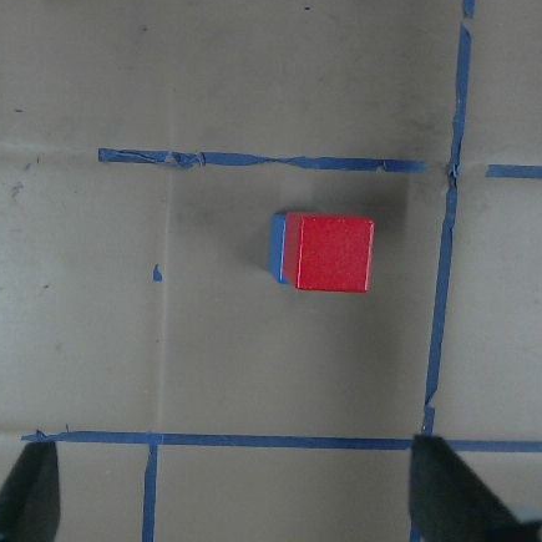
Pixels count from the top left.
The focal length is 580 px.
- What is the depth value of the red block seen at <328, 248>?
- Maybe 38.7cm.
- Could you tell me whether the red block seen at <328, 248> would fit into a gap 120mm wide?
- Yes
